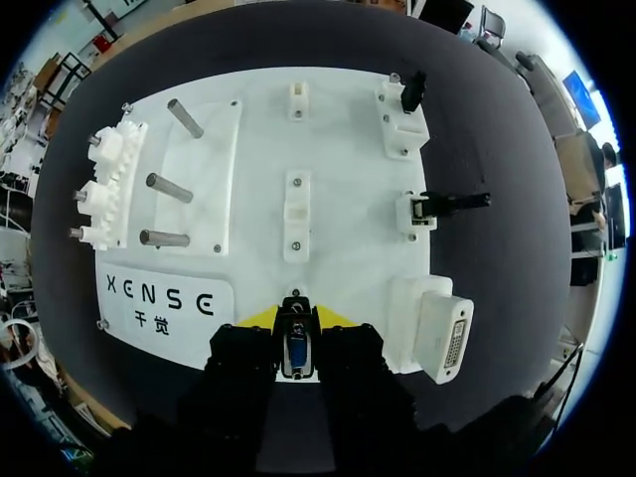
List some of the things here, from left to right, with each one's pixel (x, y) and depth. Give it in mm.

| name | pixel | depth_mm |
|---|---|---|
| metal rod | [147, 238] | 82 |
| metal rod | [154, 181] | 85 |
| metal rod | [174, 105] | 90 |
| white plastic socket | [296, 210] | 131 |
| white plastic socket | [298, 109] | 136 |
| white plastic board | [324, 123] | 139 |
| white plastic socket | [403, 134] | 121 |
| white plastic socket | [404, 204] | 121 |
| black cable connector | [411, 95] | 103 |

